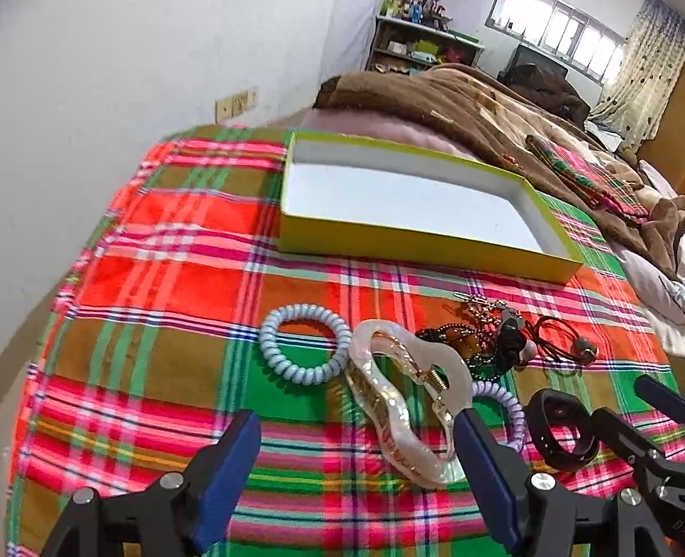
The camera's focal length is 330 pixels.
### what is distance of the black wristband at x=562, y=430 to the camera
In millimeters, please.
From the viewpoint of this photo, the black wristband at x=562, y=430 is 171mm away.

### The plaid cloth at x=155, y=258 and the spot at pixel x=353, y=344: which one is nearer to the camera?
Of the plaid cloth at x=155, y=258 and the spot at pixel x=353, y=344, the camera is closer to the spot at pixel x=353, y=344.

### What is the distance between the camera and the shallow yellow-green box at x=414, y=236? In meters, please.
In this image, the depth of the shallow yellow-green box at x=414, y=236 is roughly 0.228m.

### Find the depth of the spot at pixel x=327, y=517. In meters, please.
The range from the camera to the spot at pixel x=327, y=517 is 0.122m.

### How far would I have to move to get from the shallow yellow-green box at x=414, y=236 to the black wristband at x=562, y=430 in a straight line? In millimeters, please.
A string stretched from the shallow yellow-green box at x=414, y=236 to the black wristband at x=562, y=430 would measure 172mm.

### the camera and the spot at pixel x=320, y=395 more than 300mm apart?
no

